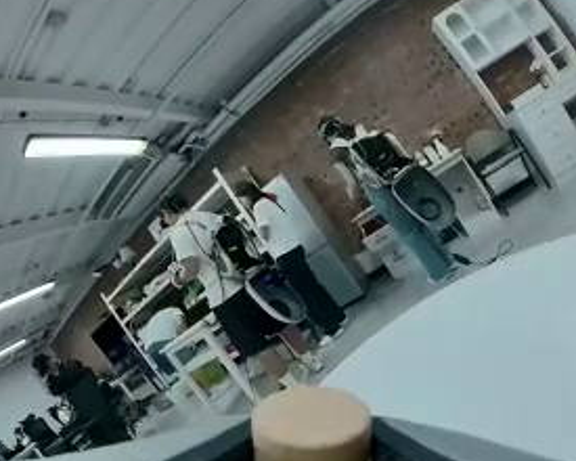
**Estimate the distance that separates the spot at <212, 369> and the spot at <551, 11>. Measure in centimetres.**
About 567.3 cm

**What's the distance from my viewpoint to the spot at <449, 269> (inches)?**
About 84.1 in

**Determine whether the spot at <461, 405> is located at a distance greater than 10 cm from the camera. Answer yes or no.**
Yes

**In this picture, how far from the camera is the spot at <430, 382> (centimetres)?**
About 28.0 cm

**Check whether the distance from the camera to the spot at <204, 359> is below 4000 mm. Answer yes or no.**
Yes

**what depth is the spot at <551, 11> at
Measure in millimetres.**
About 2353 mm

